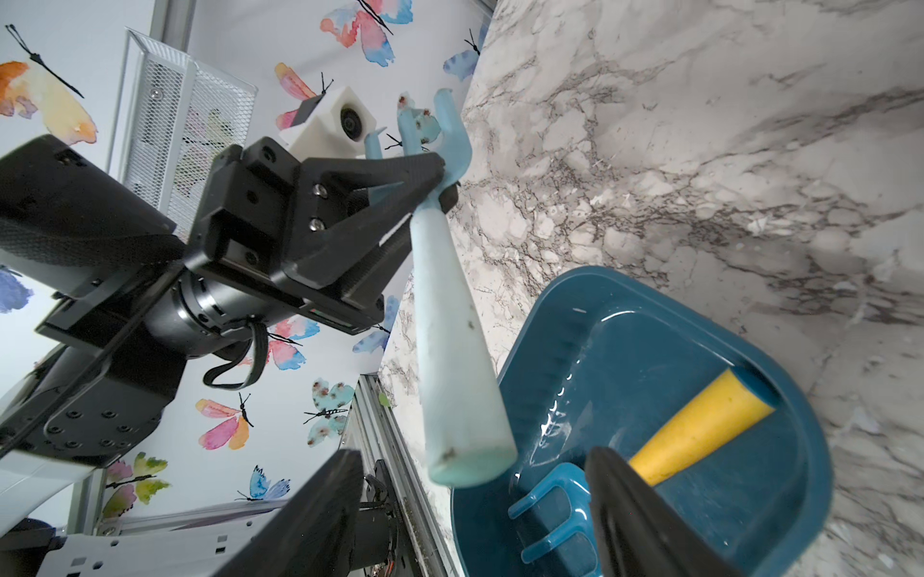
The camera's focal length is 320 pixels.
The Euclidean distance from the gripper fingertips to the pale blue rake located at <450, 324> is 4 centimeters.
